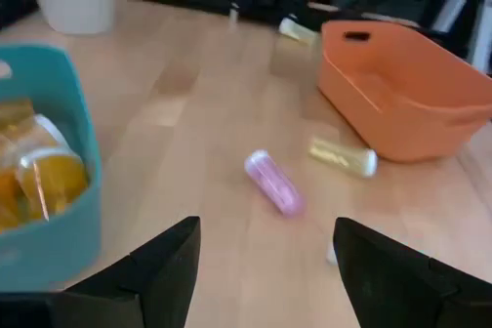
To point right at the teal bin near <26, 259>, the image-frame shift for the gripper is down.
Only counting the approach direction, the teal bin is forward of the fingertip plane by 5.0 centimetres.
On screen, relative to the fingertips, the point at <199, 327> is lower.
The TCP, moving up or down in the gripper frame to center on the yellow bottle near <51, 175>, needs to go 2.2 centimetres down.
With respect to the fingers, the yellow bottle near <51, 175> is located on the left.
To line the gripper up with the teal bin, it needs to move 12.7 centimetres to the left.
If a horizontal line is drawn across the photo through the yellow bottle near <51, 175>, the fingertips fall below it.
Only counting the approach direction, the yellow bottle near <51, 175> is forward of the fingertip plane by 12.4 centimetres.
